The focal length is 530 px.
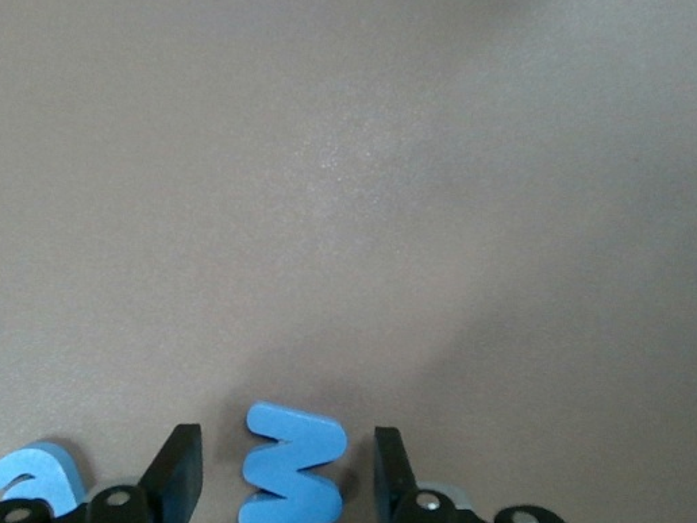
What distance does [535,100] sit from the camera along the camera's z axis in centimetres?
18.2

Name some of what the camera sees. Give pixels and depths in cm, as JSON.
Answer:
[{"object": "blue zigzag letter", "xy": [292, 468], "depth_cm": 15.9}]

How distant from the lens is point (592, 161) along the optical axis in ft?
0.594

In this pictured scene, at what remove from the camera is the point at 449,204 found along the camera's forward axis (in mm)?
176

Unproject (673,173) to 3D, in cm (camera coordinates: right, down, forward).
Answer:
(11.0, -3.0, 18.3)

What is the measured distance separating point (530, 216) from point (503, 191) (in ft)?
0.040

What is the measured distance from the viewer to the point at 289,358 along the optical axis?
0.547 ft

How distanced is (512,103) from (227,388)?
134 millimetres

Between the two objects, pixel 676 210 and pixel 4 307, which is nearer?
pixel 4 307

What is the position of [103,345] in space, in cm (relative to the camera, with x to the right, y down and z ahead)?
(-7.9, 2.7, 16.3)

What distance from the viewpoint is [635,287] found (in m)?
0.178

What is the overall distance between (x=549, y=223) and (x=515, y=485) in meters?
0.086

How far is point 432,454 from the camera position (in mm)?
167

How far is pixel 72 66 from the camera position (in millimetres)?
171

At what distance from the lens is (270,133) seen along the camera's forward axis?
0.174 meters

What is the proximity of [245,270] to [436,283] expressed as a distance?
0.063 metres
